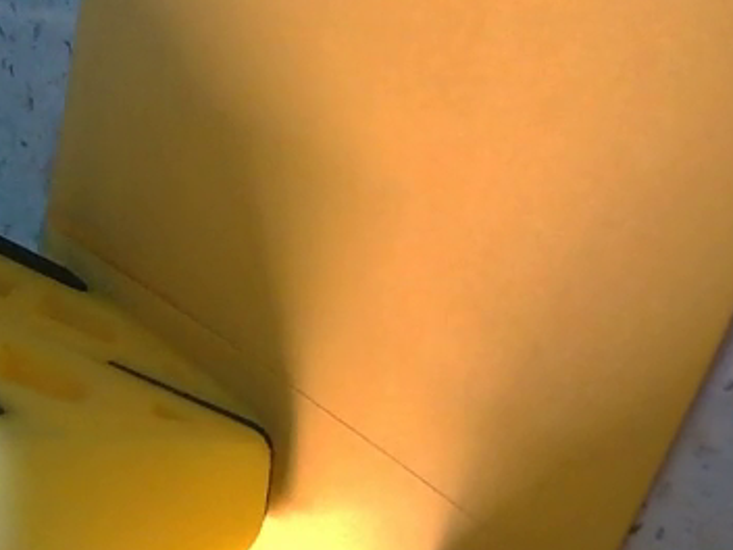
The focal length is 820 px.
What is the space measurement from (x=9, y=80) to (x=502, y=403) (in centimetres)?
9.2

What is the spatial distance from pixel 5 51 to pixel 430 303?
3.25 inches

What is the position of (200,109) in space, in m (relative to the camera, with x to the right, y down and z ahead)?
(-0.020, -0.021, 0.105)

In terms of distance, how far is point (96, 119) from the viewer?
117 mm

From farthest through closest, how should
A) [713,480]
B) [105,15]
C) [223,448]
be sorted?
[105,15] → [223,448] → [713,480]

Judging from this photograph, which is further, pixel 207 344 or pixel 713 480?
pixel 207 344

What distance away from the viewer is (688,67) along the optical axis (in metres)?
0.07

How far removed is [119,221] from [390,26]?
0.05 meters

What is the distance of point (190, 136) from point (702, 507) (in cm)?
7.5

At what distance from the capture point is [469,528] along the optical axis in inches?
3.43

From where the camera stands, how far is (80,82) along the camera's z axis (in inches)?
4.67

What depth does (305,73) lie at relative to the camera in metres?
0.09

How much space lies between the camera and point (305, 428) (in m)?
0.10

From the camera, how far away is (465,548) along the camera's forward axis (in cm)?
8.8

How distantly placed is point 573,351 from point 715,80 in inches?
1.09

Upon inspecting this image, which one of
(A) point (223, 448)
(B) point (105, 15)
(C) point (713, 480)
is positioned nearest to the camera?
(C) point (713, 480)

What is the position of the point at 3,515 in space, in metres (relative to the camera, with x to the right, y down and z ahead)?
(-0.031, 0.021, 0.071)

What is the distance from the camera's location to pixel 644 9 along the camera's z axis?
2.78 inches

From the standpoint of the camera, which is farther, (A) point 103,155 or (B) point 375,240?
(A) point 103,155

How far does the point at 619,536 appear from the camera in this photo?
7.7 centimetres

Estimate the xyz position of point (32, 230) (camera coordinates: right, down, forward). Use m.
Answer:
(-0.051, -0.007, 0.130)

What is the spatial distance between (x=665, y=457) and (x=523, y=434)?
1.5cm
